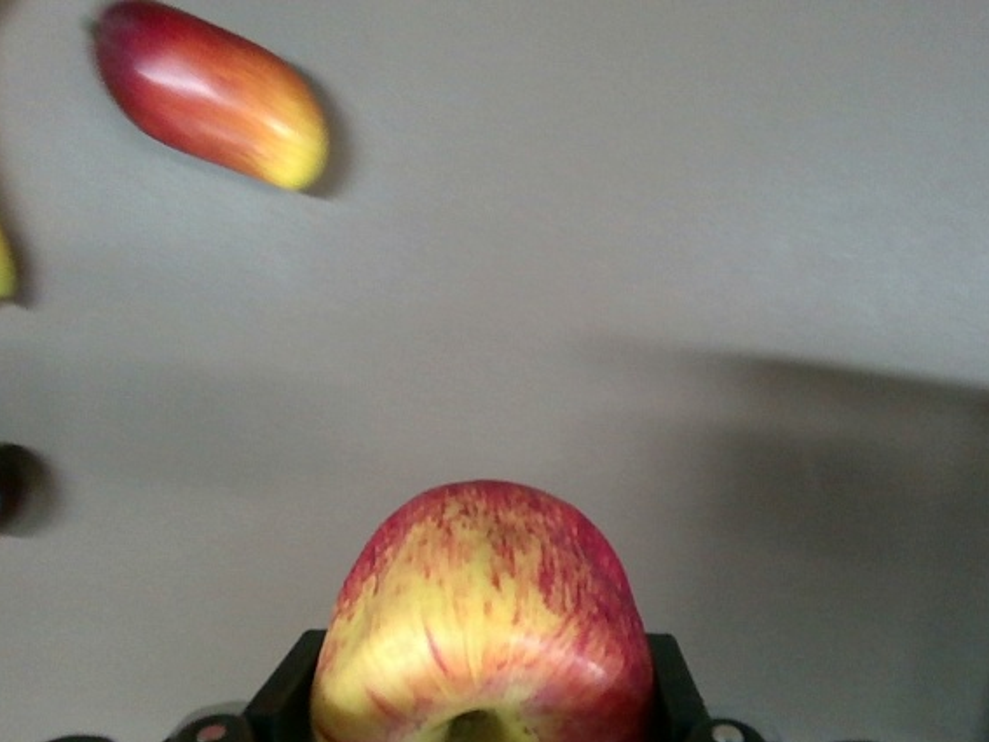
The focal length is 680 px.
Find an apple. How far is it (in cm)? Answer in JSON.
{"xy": [484, 681], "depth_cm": 11.4}
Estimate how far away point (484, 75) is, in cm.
37.0
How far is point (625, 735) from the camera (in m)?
0.123
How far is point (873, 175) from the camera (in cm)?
38.4
